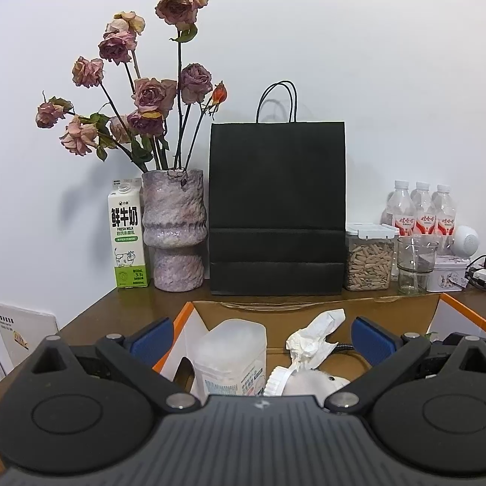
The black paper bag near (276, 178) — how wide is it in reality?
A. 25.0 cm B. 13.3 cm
A
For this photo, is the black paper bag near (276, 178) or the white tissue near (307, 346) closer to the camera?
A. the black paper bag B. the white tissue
B
